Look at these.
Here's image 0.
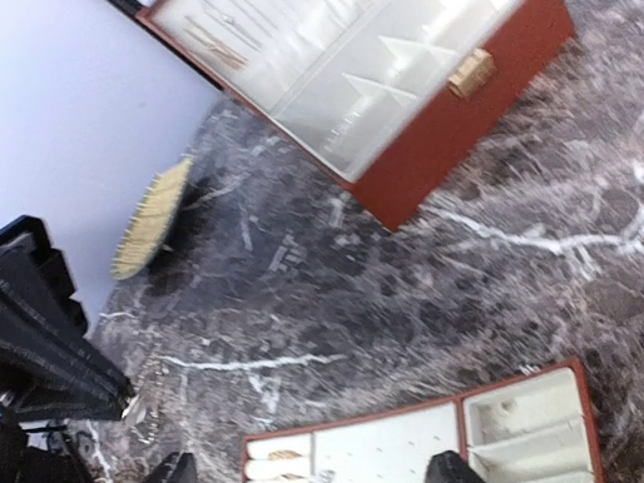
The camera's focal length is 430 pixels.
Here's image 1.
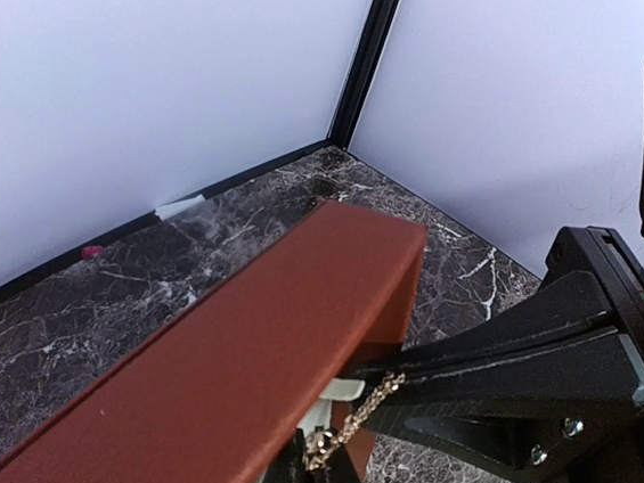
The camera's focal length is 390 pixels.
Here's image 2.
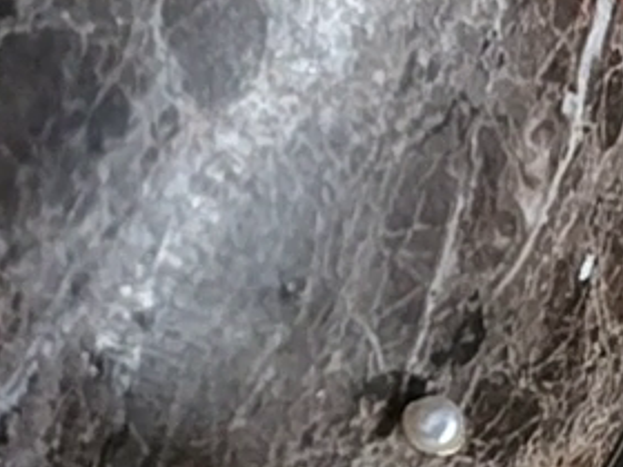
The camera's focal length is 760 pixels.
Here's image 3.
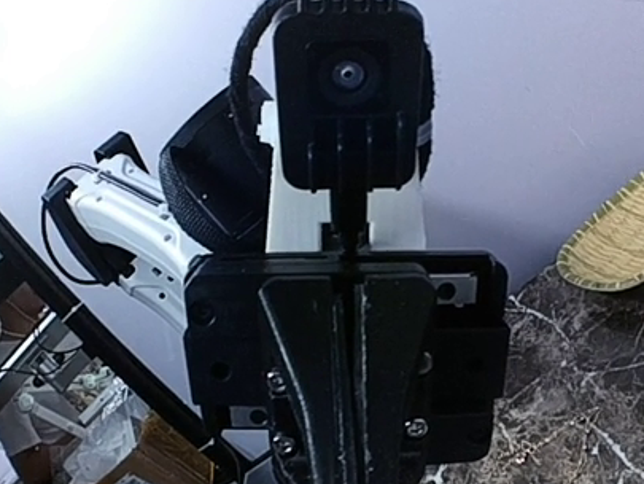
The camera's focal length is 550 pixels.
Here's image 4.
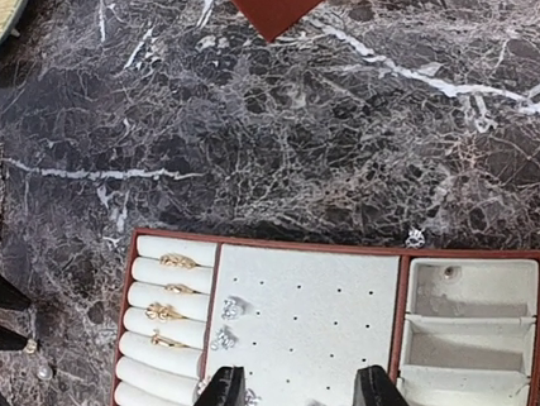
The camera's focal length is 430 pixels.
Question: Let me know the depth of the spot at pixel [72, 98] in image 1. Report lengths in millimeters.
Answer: About 258 mm.

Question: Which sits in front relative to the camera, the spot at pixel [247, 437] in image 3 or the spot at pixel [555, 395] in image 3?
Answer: The spot at pixel [555, 395] in image 3 is nearer the lens.

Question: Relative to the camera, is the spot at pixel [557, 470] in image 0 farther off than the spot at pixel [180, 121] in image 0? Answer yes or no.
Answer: no

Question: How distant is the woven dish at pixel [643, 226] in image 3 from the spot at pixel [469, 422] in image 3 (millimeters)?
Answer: It comes to 487 mm.

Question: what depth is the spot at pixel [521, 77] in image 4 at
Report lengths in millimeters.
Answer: The depth is 188 mm.

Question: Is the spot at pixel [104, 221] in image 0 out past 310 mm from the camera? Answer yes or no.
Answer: yes

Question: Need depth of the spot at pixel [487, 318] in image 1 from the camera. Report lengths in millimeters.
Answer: Estimated at 409 mm.

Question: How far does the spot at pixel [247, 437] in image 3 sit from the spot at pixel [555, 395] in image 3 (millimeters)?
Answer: approx 497 mm

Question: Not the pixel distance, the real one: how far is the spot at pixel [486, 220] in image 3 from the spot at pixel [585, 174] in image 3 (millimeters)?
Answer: About 155 mm apart.

